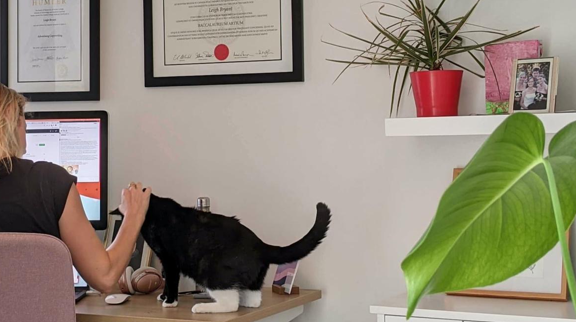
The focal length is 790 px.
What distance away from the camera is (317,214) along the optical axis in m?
2.12

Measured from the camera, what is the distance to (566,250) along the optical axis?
0.39 meters

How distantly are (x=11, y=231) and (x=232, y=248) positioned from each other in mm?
581

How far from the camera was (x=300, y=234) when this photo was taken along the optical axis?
2523 millimetres

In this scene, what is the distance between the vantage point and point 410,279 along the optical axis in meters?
0.39

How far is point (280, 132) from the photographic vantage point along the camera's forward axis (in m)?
2.55

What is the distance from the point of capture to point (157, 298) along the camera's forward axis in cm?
233

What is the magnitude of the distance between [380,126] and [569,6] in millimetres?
615

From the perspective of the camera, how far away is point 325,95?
251 cm

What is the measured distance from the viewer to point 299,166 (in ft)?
8.31

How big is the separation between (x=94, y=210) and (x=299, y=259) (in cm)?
77

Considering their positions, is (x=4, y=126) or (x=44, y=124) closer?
(x=4, y=126)

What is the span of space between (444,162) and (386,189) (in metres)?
0.19

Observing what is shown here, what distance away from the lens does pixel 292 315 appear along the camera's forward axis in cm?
235

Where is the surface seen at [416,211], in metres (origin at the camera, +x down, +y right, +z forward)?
(0.15, 0.38, 2.41)

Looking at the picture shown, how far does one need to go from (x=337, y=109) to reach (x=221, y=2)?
1.74 ft

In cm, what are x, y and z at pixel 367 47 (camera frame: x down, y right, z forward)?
(-35, 24, 248)

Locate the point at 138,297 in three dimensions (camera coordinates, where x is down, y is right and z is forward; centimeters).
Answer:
(41, -44, 232)

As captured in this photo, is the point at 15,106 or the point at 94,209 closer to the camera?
the point at 15,106

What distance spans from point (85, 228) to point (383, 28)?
1.09m

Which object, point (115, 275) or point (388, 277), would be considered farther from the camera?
point (388, 277)
